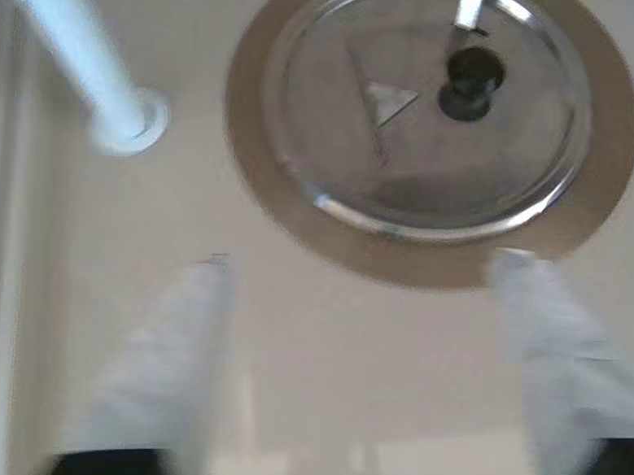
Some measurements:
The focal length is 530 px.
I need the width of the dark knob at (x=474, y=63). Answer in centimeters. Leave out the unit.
3.4
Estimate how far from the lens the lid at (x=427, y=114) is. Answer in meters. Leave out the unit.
0.398
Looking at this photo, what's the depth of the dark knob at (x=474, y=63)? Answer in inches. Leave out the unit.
15.4
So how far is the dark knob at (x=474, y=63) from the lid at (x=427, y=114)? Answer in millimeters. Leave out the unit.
50
